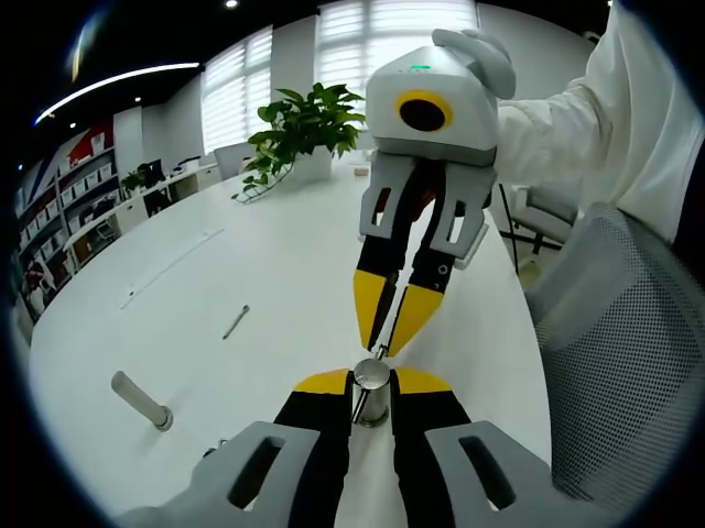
d(the pin at (373, 392), pixel (356, 446)): 6.0 centimetres
the pin at (373, 392) camera depth: 11.7 centimetres
estimated depth of pixel (241, 116): 242.4 centimetres
sensor-to-pixel (266, 351) distance: 19.8 centimetres
